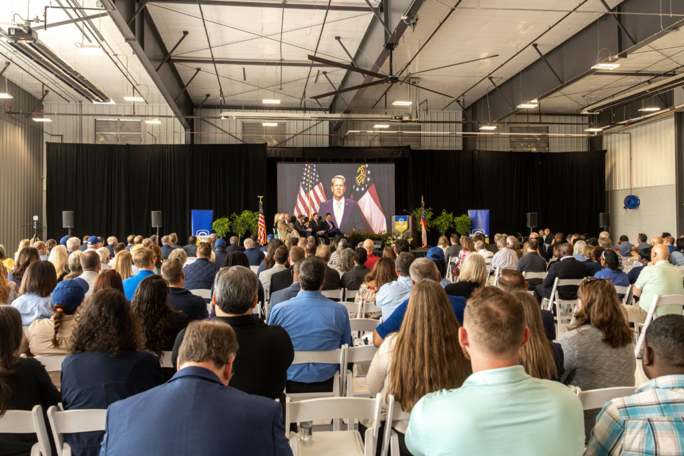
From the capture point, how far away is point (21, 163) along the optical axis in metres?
14.8

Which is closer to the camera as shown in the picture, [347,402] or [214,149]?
[347,402]

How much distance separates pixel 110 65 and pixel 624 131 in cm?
1602

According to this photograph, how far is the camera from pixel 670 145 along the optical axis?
50.3 feet

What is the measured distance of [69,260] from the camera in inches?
226

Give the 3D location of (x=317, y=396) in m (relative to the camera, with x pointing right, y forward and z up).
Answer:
(-0.15, 3.11, -1.01)

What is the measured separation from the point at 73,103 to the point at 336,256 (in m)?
13.5

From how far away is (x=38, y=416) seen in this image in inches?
75.7

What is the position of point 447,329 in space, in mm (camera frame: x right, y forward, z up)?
(448, 2217, -432)

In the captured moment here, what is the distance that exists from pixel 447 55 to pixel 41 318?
1105cm

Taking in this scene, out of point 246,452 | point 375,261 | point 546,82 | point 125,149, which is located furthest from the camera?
point 125,149

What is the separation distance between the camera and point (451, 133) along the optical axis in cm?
1825

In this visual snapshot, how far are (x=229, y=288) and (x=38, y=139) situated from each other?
54.1ft

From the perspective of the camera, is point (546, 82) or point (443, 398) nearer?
point (443, 398)

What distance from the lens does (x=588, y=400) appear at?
84.5 inches

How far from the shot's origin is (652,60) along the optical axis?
11.8m

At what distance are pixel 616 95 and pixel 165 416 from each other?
54.9 ft

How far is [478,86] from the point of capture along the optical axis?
611 inches

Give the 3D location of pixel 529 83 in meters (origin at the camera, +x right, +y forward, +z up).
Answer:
(4.85, 13.49, 3.74)

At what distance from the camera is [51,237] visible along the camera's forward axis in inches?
615

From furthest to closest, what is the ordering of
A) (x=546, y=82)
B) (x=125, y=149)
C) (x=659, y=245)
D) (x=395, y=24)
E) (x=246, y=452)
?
(x=125, y=149) > (x=546, y=82) > (x=395, y=24) > (x=659, y=245) > (x=246, y=452)

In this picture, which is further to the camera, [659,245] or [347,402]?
[659,245]

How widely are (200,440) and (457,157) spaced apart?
56.8 ft
